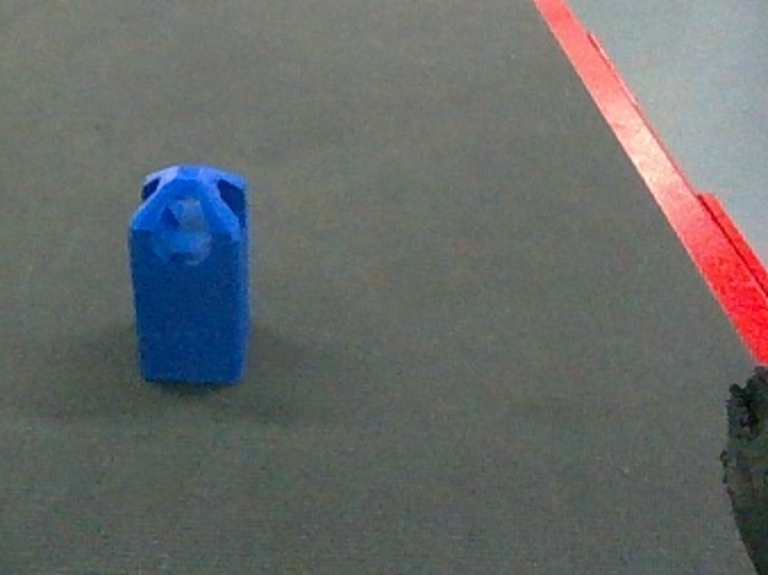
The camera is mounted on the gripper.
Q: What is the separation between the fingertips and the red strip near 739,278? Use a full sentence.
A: Measured from the fingertips, the red strip near 739,278 is 17.5 inches away.
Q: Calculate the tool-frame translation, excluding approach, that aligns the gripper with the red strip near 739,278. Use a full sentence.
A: The sideways and vertical offset from the gripper's axis to the red strip near 739,278 is 9.4 inches to the right and 8.1 inches down.
